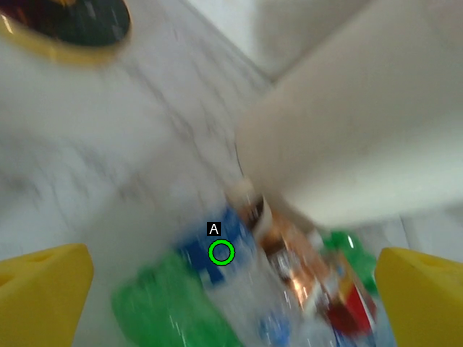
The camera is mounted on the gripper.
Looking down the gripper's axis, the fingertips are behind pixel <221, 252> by 9 cm.
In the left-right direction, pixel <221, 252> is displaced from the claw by 1 cm left.
